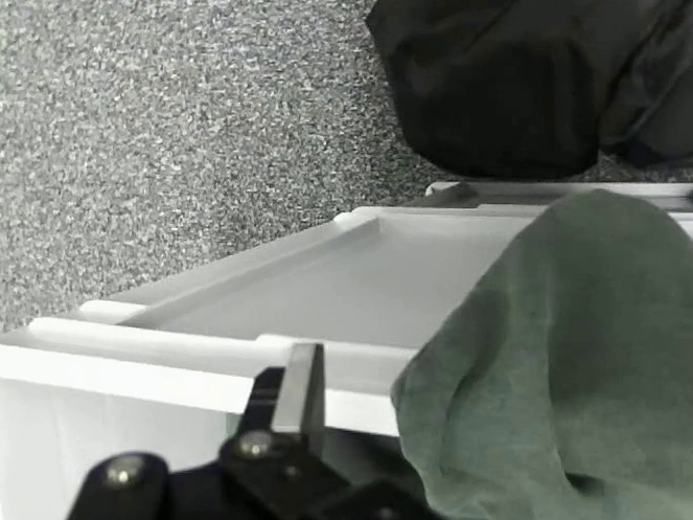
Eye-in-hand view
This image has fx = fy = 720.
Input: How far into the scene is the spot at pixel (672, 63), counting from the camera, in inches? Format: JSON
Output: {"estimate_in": 26.4}
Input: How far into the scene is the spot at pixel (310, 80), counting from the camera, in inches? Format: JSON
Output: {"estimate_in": 40.3}
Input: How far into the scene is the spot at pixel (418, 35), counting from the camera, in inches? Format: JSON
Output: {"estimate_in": 32.9}
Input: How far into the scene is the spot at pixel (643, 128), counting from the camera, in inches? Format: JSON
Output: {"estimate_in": 28.2}
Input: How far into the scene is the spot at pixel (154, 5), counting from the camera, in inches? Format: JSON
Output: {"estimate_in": 43.4}
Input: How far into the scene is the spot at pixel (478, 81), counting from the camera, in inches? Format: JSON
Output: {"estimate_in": 30.0}
